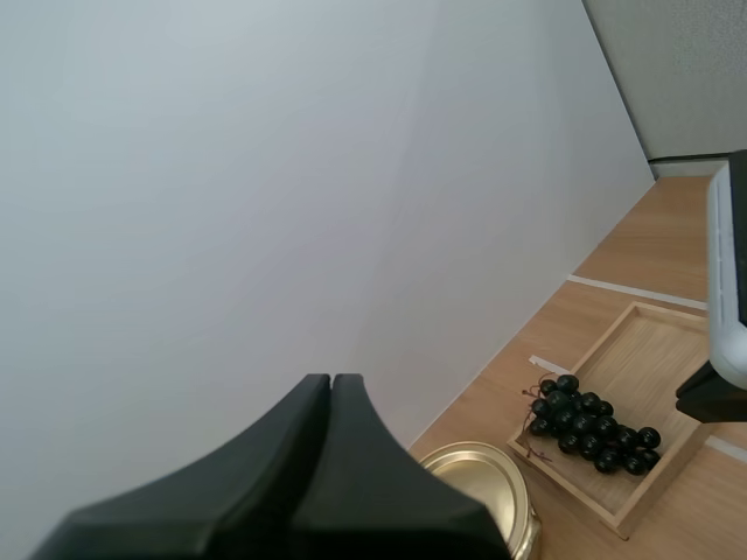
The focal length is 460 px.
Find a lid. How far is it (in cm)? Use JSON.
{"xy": [479, 469], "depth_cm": 51.1}
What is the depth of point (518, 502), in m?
0.452
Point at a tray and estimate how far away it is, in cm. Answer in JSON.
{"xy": [655, 347], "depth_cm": 56.1}
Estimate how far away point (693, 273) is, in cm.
61.8
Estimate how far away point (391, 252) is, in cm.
61.7
